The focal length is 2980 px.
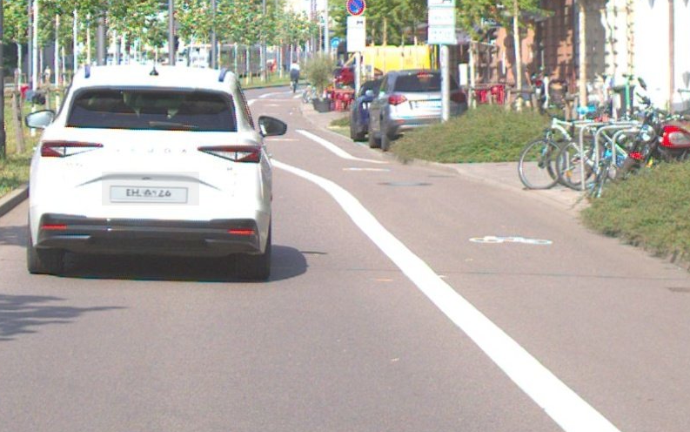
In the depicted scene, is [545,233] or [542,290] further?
[545,233]

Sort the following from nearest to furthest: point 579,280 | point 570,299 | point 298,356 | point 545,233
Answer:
point 298,356 < point 570,299 < point 579,280 < point 545,233

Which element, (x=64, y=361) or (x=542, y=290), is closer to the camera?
(x=64, y=361)

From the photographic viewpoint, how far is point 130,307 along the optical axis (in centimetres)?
1894

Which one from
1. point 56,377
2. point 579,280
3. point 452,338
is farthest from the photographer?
point 579,280

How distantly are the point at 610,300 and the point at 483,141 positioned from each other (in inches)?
1178

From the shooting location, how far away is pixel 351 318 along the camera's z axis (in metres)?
18.7

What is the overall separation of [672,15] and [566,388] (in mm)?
61813

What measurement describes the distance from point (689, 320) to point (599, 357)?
300 cm

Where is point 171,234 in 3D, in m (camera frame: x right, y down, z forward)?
(-1.23, 0.13, 21.11)

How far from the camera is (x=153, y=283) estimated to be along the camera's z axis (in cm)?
2117

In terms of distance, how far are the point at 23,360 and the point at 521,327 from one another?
4130 millimetres

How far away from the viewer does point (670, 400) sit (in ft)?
47.8

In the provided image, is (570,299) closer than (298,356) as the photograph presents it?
No

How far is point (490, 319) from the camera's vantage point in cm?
1903

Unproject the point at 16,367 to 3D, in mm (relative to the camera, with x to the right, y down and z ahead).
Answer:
(-1657, 764, 15045)

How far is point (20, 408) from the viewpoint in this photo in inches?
524

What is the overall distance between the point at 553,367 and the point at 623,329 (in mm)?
2652

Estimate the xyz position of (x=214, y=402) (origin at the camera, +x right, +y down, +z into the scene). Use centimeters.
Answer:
(-61, 86, 1387)

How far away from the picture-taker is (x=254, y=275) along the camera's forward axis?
873 inches

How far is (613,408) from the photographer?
554 inches

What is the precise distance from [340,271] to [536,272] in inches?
66.3

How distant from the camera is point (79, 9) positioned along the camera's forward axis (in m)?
70.5
